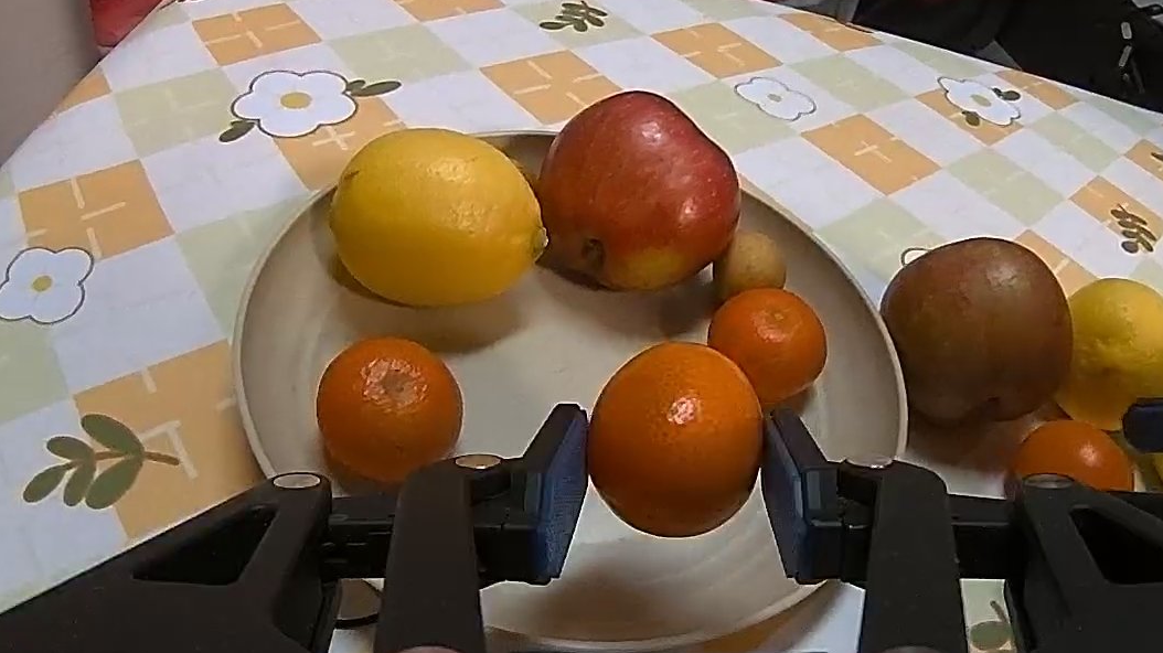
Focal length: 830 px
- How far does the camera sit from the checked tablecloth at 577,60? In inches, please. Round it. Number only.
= 16
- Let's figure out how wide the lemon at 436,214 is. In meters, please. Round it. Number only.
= 0.06
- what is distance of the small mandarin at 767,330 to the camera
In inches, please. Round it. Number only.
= 9
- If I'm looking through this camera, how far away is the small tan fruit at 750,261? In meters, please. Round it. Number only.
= 0.27
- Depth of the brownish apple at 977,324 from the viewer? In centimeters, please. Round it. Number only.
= 23
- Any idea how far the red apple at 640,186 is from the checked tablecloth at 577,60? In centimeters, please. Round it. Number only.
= 18
